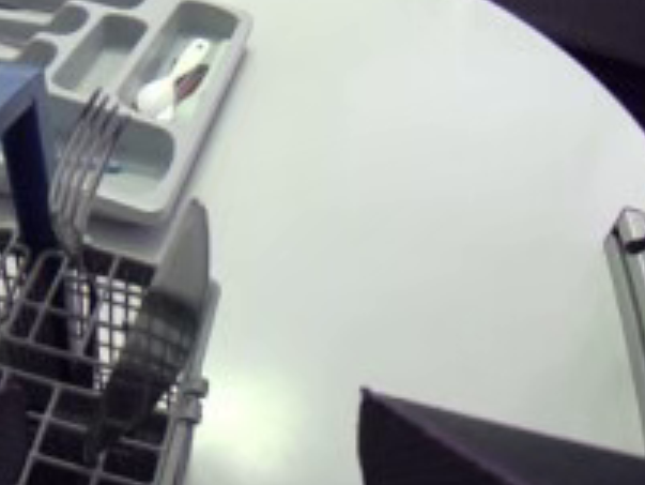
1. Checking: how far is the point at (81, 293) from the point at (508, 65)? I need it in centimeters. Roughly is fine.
Straight-line distance, the point at (81, 293) to the point at (508, 65): 57 centimetres.
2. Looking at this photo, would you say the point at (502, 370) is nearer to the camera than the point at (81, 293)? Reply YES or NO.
NO
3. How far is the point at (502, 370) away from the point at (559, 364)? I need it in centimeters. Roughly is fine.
The point at (502, 370) and the point at (559, 364) sit about 4 centimetres from each other.
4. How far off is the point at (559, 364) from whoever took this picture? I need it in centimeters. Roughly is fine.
The camera sees the point at (559, 364) at a depth of 45 centimetres.
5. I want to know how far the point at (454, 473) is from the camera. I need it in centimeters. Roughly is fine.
The point at (454, 473) lies at roughly 8 centimetres from the camera.
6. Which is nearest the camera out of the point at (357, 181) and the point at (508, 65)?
Looking at the point at (357, 181) and the point at (508, 65), the camera sits closer to the point at (357, 181).
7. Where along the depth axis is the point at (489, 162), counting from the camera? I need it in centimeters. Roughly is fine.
Seen from the camera, the point at (489, 162) lies at a depth of 59 centimetres.
